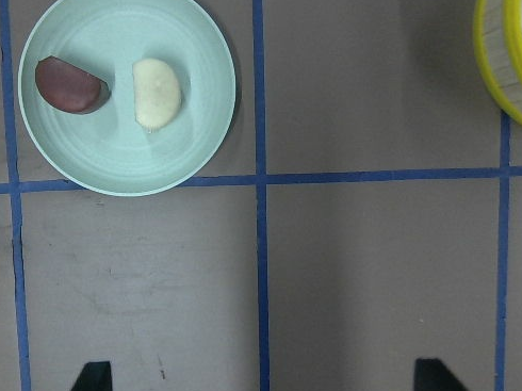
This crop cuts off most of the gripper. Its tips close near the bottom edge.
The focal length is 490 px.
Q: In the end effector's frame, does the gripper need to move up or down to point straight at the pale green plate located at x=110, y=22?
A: up
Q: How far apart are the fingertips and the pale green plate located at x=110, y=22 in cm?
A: 39.7
